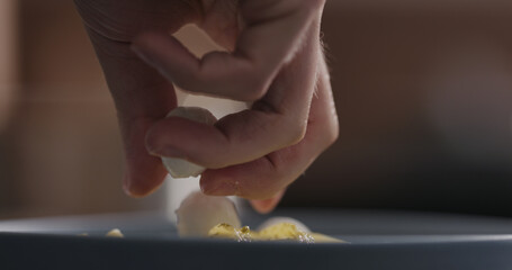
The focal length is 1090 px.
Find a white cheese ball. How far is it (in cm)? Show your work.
Location: (180, 163)
Opposite edges: (179, 177), (196, 107)
Size in the image = √((196 - 179)² + (177 - 107)²) = 72 px
Physical size ≈ 2.4 cm
Depth = focal length × physical size / size in the image = 1090 × 2.4 / 72 = 36.3 cm
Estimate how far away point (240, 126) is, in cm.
34.4
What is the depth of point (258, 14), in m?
0.32
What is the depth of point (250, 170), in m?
0.38
